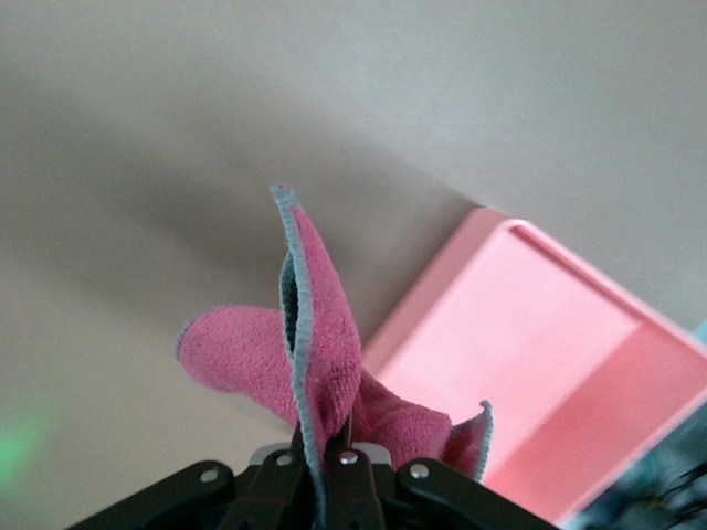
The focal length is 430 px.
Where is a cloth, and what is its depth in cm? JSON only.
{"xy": [322, 366], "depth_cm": 13.2}
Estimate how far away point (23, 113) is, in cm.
38.7
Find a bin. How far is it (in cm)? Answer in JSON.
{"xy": [574, 366], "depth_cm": 46.8}
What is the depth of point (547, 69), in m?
0.370
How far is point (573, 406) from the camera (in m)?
0.470
